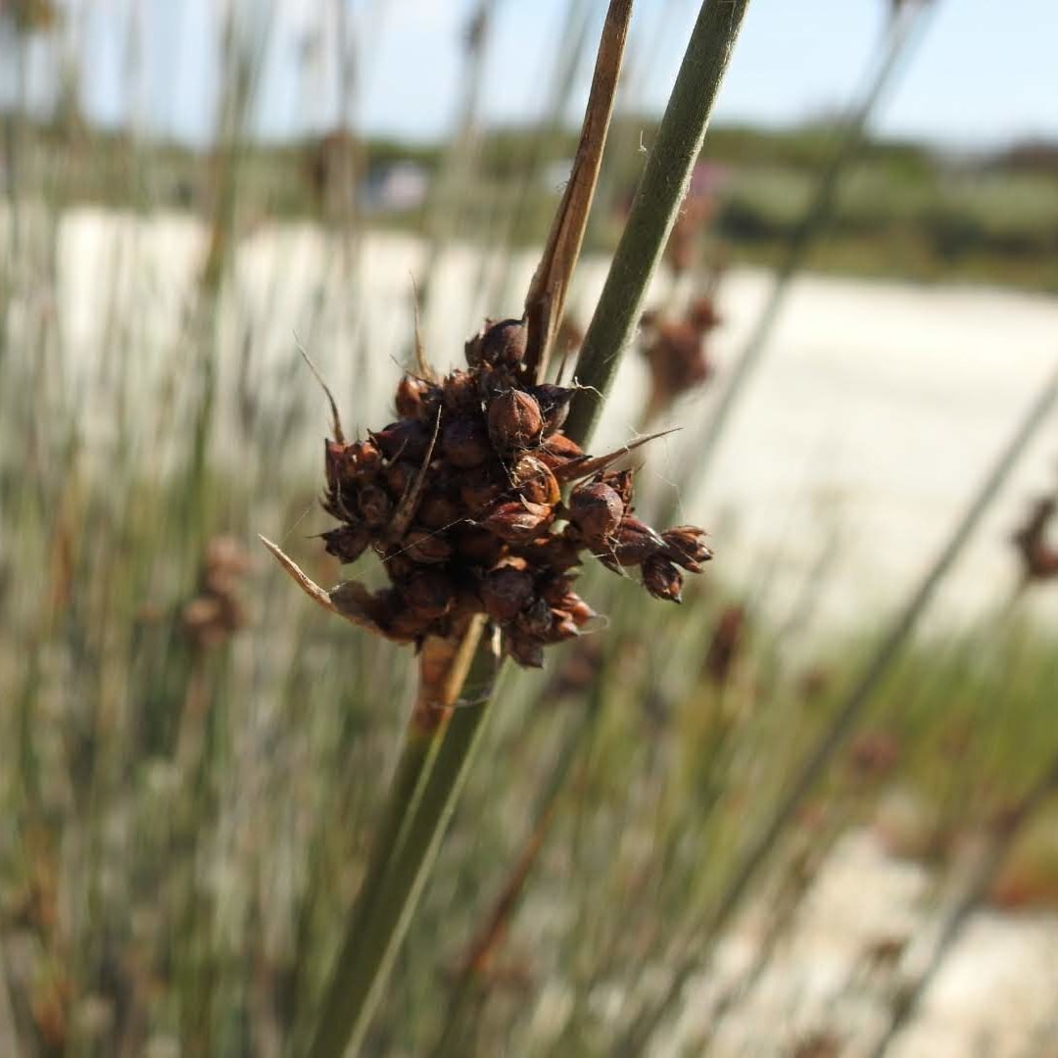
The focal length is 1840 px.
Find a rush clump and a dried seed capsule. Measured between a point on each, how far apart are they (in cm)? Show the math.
Rush clump: pixel (490, 506), depth ≈ 12.2 cm
Dried seed capsule: pixel (518, 520), depth ≈ 12.1 cm
Gap across the image ≈ 0.2 cm
Depth gap = 12.2 − 12.1 = 0.1 cm
Distance = √(gap across the image² + depth gap²) = √(0.2² + 0.1²) = 0.2 cm
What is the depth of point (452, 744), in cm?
13.5
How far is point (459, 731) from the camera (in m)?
0.135
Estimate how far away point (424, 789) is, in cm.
13.6
